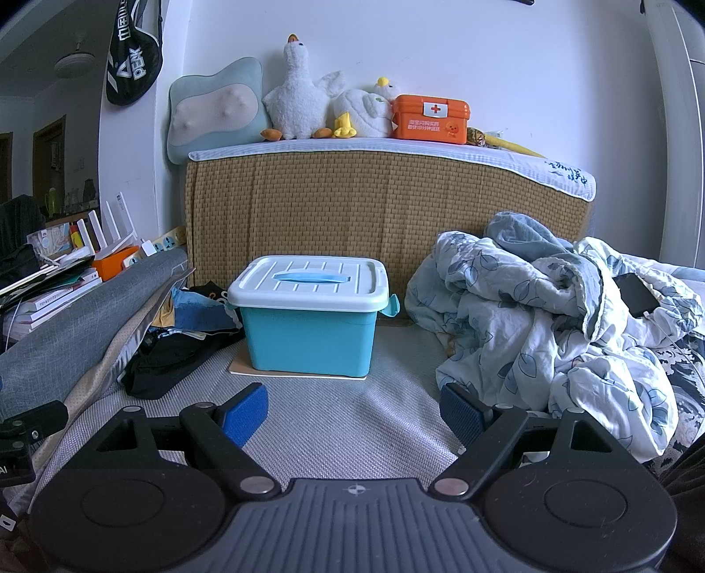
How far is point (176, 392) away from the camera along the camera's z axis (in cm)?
49.8

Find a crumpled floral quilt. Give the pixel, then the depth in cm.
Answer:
(551, 326), 42.7 cm

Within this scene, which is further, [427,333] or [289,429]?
[427,333]

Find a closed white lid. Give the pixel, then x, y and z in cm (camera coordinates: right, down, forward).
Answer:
(309,280), at (-7.5, -5.6, 55.2)

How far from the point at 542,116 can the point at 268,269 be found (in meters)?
0.951

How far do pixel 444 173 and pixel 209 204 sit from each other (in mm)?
598

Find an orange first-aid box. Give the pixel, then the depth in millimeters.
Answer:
(430, 119), 710 millimeters

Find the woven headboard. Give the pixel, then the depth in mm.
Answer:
(375, 212), 765 mm

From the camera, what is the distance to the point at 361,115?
726 mm

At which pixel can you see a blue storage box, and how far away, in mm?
[309, 337], 533 mm

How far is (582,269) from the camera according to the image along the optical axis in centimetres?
39.7

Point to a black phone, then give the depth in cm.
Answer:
(635, 293), 44.6 cm

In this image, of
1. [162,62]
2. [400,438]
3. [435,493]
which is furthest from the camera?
[162,62]

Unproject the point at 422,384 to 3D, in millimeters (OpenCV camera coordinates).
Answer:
(120, 123, 553)

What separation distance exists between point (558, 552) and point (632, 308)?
1.971 ft

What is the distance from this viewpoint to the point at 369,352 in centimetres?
55.6

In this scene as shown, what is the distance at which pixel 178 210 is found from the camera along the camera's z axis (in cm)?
89.4

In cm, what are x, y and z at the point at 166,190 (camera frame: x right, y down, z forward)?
(-55.9, -36.9, 82.1)

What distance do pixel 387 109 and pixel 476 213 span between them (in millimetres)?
352

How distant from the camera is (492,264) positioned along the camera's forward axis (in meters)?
0.496

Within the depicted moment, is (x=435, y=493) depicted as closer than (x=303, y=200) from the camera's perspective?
Yes

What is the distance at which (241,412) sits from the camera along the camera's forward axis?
0.342ft

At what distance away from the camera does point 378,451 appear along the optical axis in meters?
0.409
